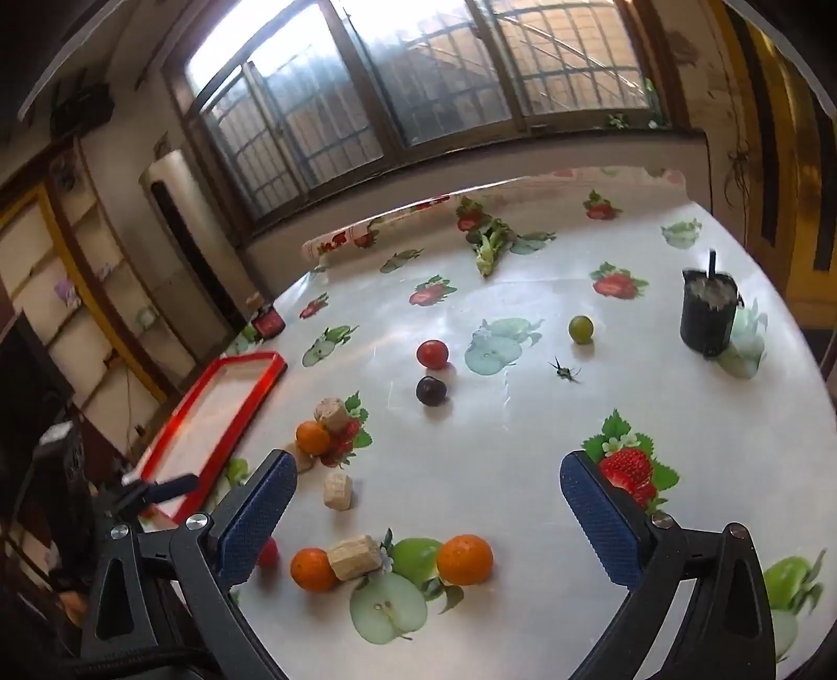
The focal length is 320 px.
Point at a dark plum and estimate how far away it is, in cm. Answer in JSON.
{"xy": [430, 391], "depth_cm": 29.9}
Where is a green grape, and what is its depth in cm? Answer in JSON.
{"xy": [581, 328], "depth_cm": 28.9}
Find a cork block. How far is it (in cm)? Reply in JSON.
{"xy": [354, 556], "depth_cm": 19.2}
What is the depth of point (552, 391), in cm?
27.1
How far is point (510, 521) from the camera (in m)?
0.200
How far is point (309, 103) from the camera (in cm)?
128.8
